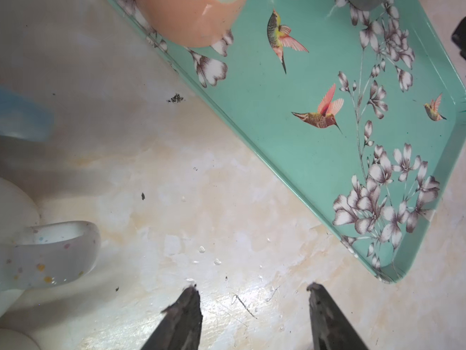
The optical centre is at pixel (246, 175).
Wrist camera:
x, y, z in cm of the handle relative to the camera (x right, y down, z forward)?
(-8.5, 3.5, 10.0)
